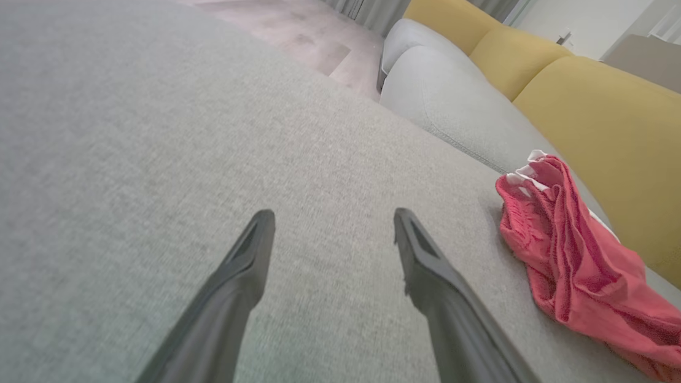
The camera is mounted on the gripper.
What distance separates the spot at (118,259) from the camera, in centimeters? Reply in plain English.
In camera coordinates, the spot at (118,259) has a depth of 11.8 centimeters.

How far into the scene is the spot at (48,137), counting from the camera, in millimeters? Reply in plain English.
The distance from the camera to the spot at (48,137) is 140 millimeters.

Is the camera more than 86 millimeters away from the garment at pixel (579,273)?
Yes.

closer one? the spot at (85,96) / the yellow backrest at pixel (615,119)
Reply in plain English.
Between the spot at (85,96) and the yellow backrest at pixel (615,119), the one that comes first in depth is the spot at (85,96).

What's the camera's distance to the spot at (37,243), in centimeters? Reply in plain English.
Along the camera's viewing axis, the spot at (37,243) is 10.9 centimeters out.

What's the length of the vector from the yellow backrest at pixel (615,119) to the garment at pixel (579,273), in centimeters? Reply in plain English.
The straight-line distance between the yellow backrest at pixel (615,119) and the garment at pixel (579,273) is 101.8 centimeters.

